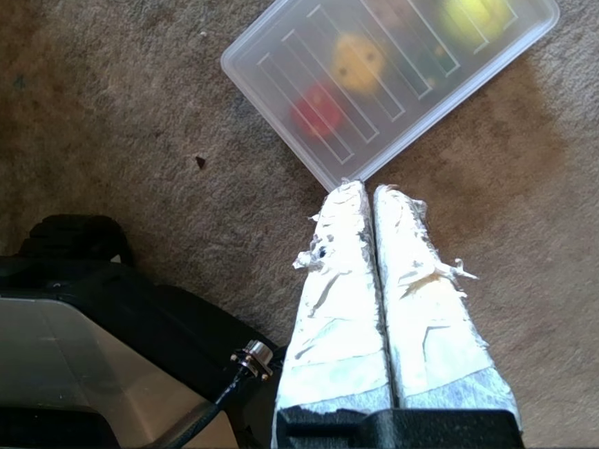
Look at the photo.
- the box at (437, 112) to the red die at (316, 110) straight line (cm): 12.1
- measured depth of point (231, 395) (cm): 36.5
- the yellow die at (357, 63) → point (213, 430) length (cm): 36.0
- sensor-to-box at (437, 112) distance (cm): 42.3
- extra camera distance point (115, 47) compared to the tennis ball at (474, 5) (cm): 11.9
- point (289, 10) behind point (138, 442) (depth) (cm): 6.5
- direct distance the tennis ball at (474, 5)–point (115, 47) (cm): 39.8
